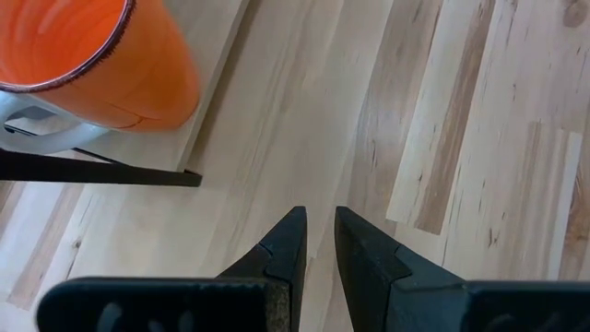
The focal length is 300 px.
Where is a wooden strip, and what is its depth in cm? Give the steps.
Pixel: (420, 194)
Opposite edges: (419, 106), (467, 117)
Apparent size = sqrt((467 - 419)^2 + (117 - 106)^2) = 49 px
Actual size: about 4.1 cm
Depth = focal length * actual size / apparent size = 300 * 4.1 / 49 = 25.1 cm
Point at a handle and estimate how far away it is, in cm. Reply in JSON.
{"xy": [43, 144], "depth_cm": 18.3}
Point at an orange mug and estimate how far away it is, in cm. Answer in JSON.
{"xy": [97, 65], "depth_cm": 12.5}
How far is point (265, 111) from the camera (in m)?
0.268
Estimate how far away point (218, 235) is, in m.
0.251
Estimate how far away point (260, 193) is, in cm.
25.5
